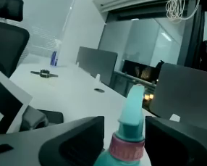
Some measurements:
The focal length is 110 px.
Work out how far the pink collar at (127, 148) is from the camera's viewpoint. Measure in cm. -> Roughly 8.1 cm
Pixel (48, 99) is how far from the camera? Measure in cm. -> Roughly 41.4 cm
How far does pixel (84, 49) lie from the point of view of this shot? Measure in cm. -> Roughly 117.7 cm
does pixel (98, 93) sit closer to the lens than pixel (111, 38) does
Answer yes or no. -> Yes
Tell me the distance between the camera and pixel (57, 98). Measure in cm. -> Roughly 45.0 cm
